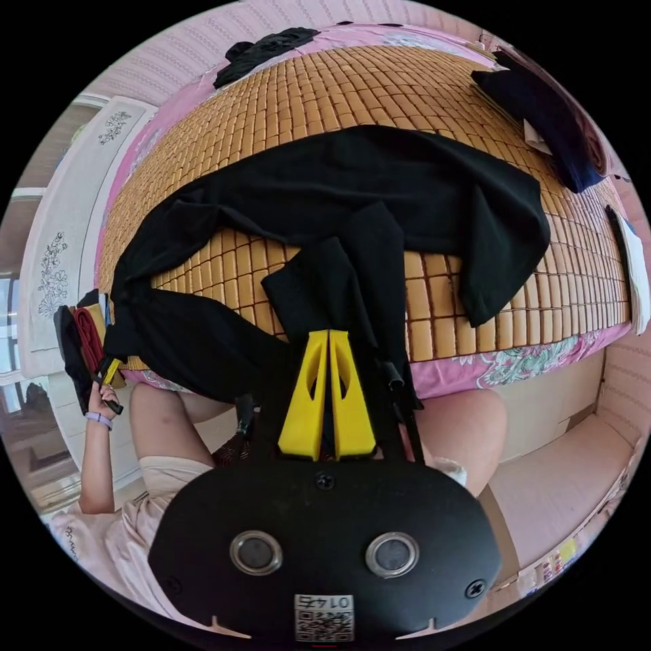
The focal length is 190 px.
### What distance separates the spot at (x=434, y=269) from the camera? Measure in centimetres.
The camera is 16.5cm from the spot at (x=434, y=269).

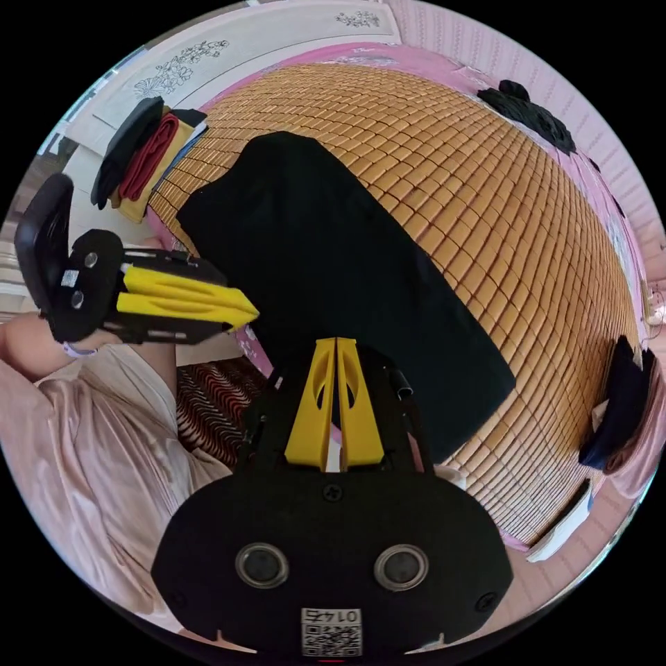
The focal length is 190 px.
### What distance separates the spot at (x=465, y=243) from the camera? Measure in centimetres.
The camera is 20.9cm from the spot at (x=465, y=243).

